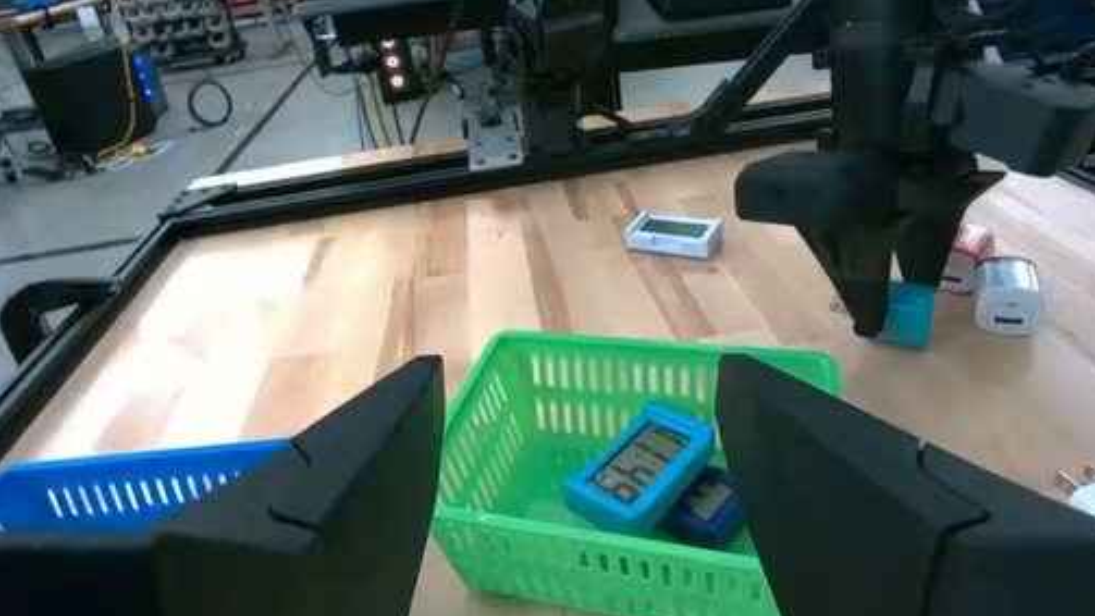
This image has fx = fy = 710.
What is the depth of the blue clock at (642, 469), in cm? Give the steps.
True size ≈ 3.4 cm
Edges: (613, 445), (677, 498)
Apparent size = √((677 - 613)² + (498 - 445)²) = 83 px
Distance = focal length · true size / apparent size = 710 · 3.4 / 83 = 29.1 cm
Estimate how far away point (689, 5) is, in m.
0.899
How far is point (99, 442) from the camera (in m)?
0.398
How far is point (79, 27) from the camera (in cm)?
438.8
